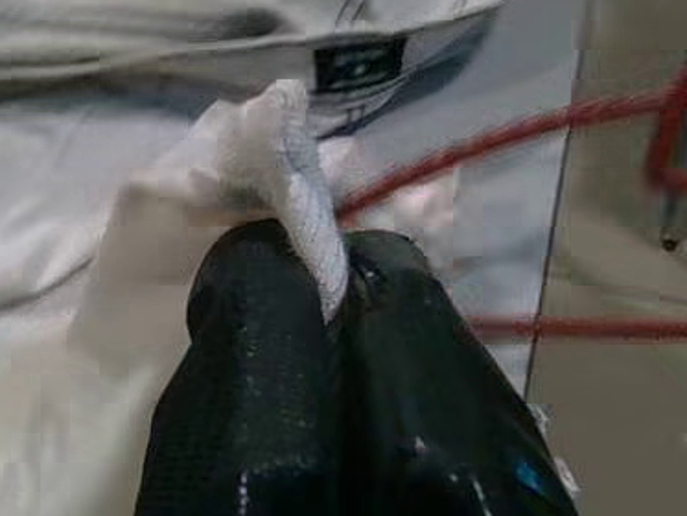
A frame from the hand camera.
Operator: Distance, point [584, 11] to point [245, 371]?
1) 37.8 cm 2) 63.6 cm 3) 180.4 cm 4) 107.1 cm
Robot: 1) 37.8 cm
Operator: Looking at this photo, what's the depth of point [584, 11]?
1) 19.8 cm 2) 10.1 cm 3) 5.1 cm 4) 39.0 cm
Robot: 4) 39.0 cm
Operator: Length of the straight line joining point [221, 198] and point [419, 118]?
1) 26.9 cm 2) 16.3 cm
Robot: 1) 26.9 cm
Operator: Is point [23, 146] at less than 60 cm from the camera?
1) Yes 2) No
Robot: 1) Yes
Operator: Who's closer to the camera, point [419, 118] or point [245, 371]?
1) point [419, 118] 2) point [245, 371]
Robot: 2) point [245, 371]
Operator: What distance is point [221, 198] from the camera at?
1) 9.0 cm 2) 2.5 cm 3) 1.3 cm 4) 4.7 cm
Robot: 1) 9.0 cm
